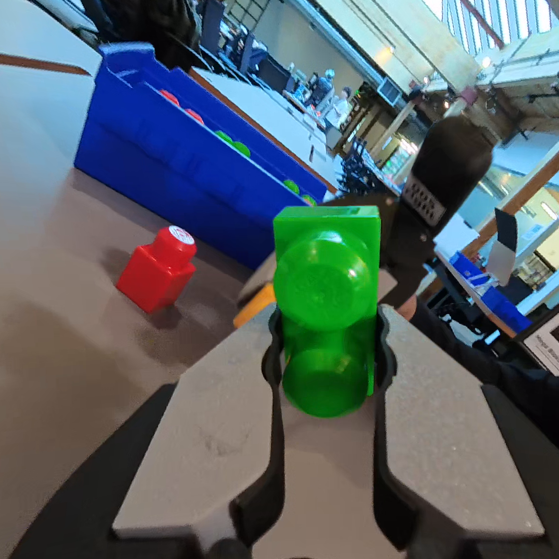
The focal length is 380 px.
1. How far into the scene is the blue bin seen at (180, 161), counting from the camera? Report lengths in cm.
39.8 cm
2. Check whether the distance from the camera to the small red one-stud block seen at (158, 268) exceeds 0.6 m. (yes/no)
no
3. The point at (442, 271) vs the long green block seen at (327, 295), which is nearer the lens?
the long green block seen at (327, 295)
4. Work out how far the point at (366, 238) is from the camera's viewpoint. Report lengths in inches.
4.5 in
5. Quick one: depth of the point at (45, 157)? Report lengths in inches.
15.4 in
